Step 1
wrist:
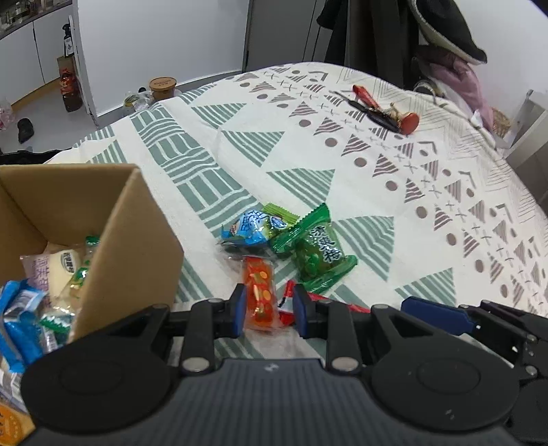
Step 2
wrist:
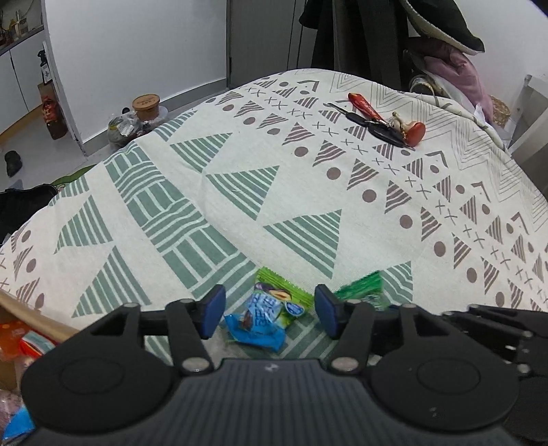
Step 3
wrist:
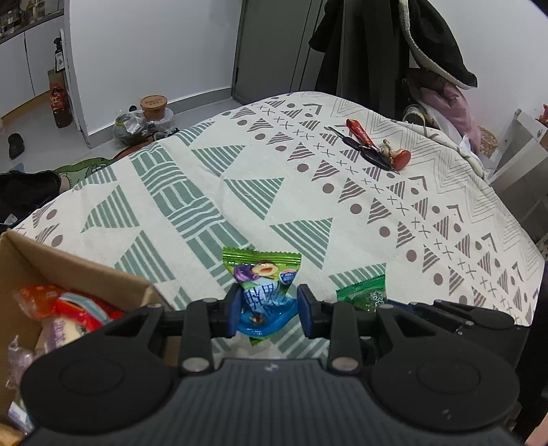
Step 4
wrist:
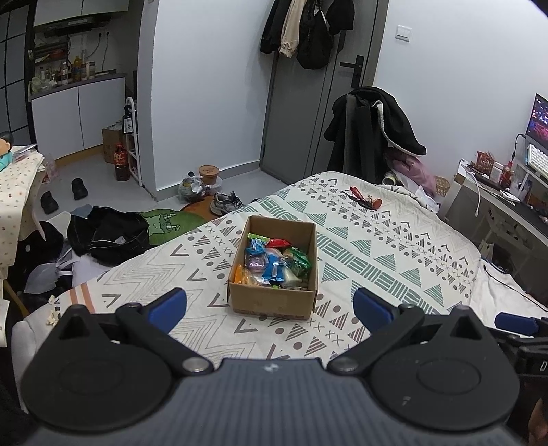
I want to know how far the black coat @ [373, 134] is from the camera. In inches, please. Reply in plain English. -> Approximately 39.2 in.
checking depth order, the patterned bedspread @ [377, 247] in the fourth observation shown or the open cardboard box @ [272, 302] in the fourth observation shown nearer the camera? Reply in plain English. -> The open cardboard box is closest.
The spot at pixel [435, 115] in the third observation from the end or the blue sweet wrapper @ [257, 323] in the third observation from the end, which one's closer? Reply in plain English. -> That's the blue sweet wrapper @ [257, 323] in the third observation from the end.
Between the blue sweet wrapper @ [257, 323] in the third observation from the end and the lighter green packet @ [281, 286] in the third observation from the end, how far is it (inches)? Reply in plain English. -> I get 1.3 in.
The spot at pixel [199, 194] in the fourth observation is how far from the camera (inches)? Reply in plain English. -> It's about 60.0 in away.
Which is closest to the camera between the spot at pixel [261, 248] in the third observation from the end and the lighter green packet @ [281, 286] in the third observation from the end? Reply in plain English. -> the lighter green packet @ [281, 286] in the third observation from the end
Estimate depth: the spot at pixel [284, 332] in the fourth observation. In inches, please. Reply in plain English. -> It's about 17.7 in away.
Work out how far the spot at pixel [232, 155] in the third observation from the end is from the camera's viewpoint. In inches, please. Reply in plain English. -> 10.8 in or so.
